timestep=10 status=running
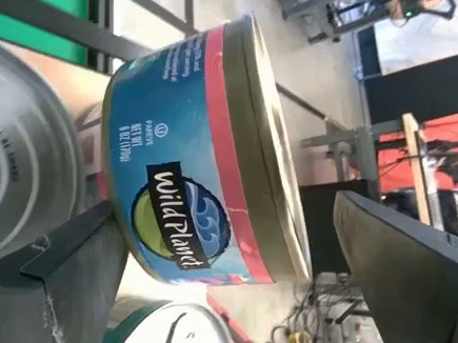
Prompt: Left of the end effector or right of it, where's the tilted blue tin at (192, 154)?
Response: left

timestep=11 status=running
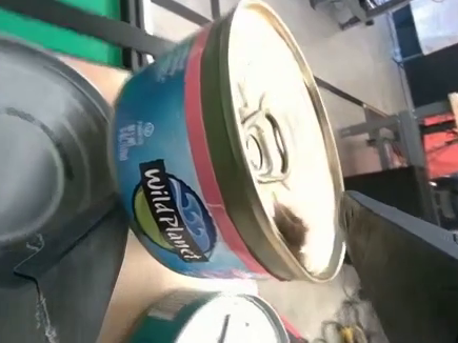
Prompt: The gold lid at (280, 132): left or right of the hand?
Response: right

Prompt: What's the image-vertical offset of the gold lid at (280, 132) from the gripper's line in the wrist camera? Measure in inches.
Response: up 0.8

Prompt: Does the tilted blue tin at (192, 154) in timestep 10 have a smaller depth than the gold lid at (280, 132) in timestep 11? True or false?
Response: True

